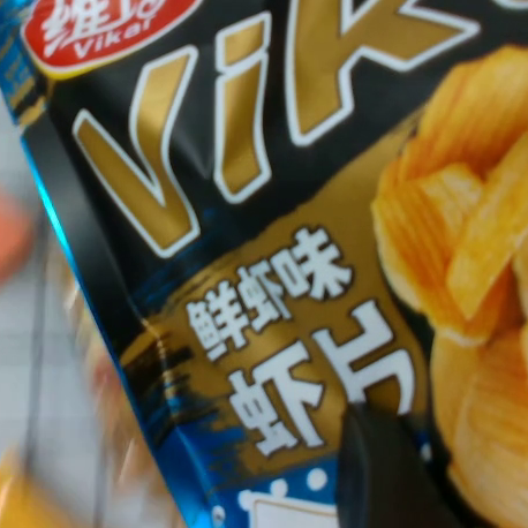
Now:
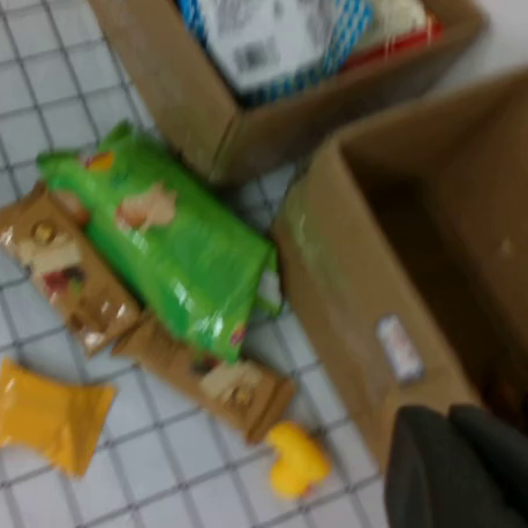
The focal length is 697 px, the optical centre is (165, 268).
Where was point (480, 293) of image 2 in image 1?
out of view
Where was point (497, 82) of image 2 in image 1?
out of view
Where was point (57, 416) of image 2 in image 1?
out of view
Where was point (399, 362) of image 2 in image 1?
out of view
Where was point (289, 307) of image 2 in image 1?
hidden
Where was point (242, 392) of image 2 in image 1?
out of view
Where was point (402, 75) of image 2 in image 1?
out of view
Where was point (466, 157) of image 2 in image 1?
out of view
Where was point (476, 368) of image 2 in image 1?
out of view
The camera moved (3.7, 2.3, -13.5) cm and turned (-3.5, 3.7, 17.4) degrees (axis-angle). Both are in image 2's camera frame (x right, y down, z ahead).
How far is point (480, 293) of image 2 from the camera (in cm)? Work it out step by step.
Match in image 1: out of view, so can't triangulate
Depth ≈ 59.8 cm
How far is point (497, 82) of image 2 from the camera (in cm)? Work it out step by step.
Match in image 1: out of view, so can't triangulate
Depth ≈ 48.3 cm
